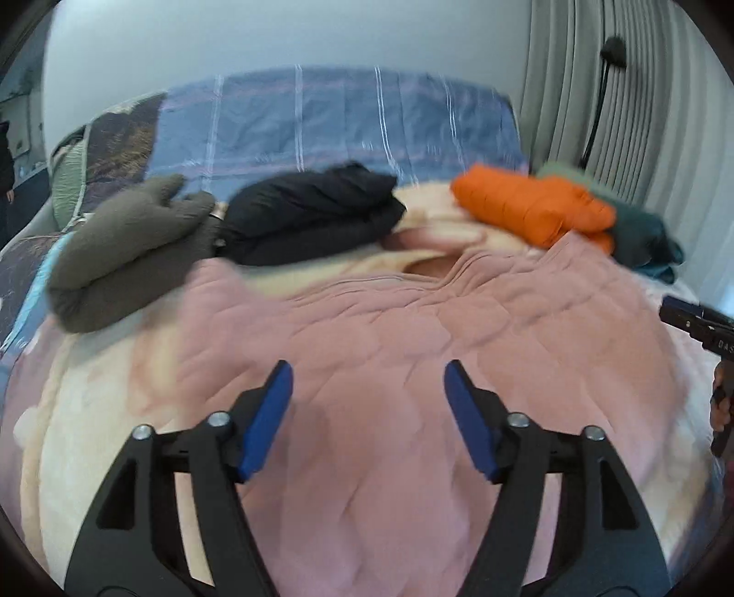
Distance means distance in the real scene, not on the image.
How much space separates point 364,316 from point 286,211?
0.571ft

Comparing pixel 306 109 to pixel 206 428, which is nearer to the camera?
pixel 206 428

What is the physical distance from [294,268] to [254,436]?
28.0 cm

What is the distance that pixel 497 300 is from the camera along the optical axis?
227mm

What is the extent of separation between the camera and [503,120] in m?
1.026

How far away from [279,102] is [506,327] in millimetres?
1033

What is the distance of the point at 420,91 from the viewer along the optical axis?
93.3cm

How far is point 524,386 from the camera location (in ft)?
0.482

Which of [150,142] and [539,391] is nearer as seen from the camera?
[539,391]

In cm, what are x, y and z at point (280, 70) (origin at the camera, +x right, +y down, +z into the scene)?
(-33.1, -84.8, 79.1)

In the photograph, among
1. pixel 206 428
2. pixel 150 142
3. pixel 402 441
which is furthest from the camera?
pixel 150 142

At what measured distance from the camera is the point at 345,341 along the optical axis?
19.0 centimetres

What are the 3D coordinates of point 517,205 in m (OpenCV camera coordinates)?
(0.263, -0.152, 0.427)

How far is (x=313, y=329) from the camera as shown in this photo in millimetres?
201

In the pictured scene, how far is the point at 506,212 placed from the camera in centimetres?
45.1

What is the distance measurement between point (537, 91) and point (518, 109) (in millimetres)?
187

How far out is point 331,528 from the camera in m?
0.092

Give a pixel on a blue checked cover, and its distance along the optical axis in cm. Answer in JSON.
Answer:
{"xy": [344, 120], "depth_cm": 88.2}

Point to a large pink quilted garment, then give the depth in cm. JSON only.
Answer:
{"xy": [413, 331], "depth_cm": 19.7}
